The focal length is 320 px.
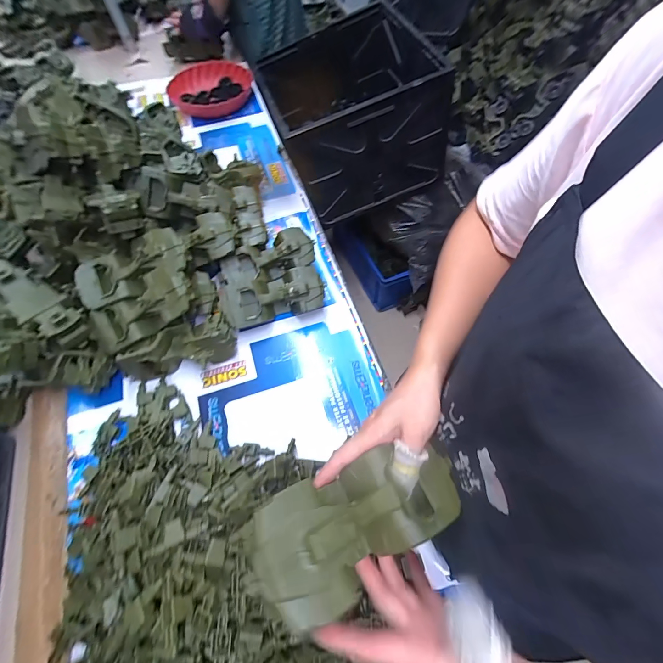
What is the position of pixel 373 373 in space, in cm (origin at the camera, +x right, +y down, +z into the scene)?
(7.0, 7.2, 54.9)

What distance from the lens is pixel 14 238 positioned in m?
0.573

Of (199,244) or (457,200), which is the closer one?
(199,244)

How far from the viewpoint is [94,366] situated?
504mm

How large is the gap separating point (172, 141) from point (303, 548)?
2.465ft

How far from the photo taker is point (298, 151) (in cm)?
80.6

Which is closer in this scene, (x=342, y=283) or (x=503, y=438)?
(x=503, y=438)

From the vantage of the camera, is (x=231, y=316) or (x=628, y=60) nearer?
(x=628, y=60)

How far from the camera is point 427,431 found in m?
0.270

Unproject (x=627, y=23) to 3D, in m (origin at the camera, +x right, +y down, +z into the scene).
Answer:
(0.759, -0.790, 0.831)

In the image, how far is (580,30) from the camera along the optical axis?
876 mm

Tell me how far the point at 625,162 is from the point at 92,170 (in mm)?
625

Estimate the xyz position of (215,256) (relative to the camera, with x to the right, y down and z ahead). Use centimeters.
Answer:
(-20.3, -13.1, 56.5)

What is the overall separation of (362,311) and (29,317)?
1171 millimetres

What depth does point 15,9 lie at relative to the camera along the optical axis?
1.165 metres

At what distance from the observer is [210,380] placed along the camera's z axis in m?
0.551

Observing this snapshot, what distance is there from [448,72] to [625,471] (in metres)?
0.908

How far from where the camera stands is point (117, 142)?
0.487 m

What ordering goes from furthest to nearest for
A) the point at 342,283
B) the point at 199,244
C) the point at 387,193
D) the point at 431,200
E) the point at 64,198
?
the point at 431,200, the point at 387,193, the point at 342,283, the point at 199,244, the point at 64,198

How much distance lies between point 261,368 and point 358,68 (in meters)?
1.033

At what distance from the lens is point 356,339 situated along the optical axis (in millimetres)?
579

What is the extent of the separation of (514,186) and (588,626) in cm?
30.8

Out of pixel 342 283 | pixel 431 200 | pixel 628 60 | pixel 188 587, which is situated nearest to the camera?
pixel 628 60
